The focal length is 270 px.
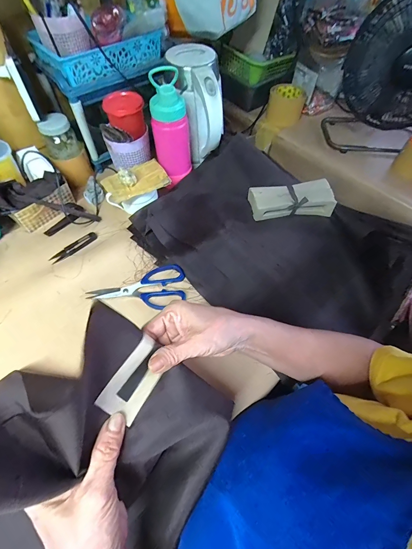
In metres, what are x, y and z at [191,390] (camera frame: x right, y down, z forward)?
(-0.015, 0.122, 0.286)

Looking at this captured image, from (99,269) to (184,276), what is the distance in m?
0.17

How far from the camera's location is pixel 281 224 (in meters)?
0.57

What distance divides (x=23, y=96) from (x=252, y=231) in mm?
497

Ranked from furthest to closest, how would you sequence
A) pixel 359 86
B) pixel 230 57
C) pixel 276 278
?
pixel 230 57 → pixel 359 86 → pixel 276 278

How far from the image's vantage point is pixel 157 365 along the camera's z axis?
0.853ft

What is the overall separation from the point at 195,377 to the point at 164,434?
0.06 meters

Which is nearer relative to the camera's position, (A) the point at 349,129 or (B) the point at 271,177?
(B) the point at 271,177

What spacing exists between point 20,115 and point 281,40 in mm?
743

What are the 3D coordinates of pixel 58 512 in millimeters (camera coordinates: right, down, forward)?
(-109, 176, 202)

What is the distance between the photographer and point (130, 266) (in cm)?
53.5

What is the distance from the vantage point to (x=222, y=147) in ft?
1.97

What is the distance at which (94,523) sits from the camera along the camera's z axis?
0.648 ft

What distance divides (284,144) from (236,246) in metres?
0.46

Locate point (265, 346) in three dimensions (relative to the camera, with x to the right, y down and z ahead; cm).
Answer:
(6.8, 8.3, 31.5)

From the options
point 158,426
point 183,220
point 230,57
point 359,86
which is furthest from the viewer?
point 230,57

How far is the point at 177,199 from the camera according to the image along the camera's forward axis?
599 millimetres

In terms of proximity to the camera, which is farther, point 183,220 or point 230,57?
point 230,57

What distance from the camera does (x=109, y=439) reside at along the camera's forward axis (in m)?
0.23

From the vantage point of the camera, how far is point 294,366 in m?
0.33

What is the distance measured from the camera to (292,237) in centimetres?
55.1

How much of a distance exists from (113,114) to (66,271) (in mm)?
316
